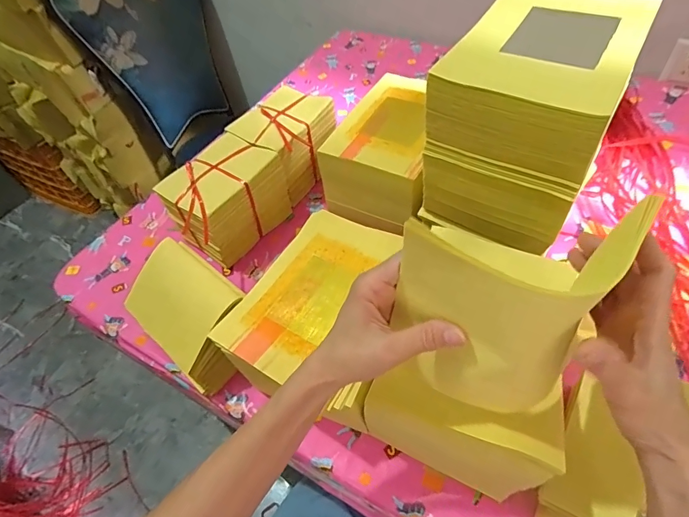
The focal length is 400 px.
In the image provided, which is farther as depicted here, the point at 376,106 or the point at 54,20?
the point at 54,20

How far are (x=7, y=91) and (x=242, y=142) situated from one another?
1164mm

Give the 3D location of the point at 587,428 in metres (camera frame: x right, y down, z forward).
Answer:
(0.247, 0.173, 0.406)

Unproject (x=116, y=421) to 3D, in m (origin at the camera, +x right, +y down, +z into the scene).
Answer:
(-0.724, 0.519, 1.263)

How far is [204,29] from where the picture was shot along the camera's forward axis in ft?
4.201

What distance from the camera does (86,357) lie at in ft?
4.508

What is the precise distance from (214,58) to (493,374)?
142.4 cm

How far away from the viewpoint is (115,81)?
3.940 feet

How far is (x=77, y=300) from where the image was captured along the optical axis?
637 mm

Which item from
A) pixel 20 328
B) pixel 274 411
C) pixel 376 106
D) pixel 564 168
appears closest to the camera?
pixel 274 411

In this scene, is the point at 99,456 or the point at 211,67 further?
the point at 211,67

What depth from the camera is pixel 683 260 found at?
0.588 meters

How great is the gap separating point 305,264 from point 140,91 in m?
1.012

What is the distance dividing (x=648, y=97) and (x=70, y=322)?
1.832 m

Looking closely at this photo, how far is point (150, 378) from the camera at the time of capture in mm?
1321

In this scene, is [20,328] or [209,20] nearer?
[209,20]

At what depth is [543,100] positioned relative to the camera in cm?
36.3

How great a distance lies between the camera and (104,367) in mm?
1355

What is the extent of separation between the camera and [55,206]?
1741 millimetres

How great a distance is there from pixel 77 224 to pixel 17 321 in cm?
44.3

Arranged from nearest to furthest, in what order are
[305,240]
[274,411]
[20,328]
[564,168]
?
[274,411]
[564,168]
[305,240]
[20,328]

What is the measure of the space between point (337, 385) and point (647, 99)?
906mm

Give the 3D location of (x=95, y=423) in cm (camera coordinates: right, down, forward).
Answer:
(-79.1, 52.4, 126.1)
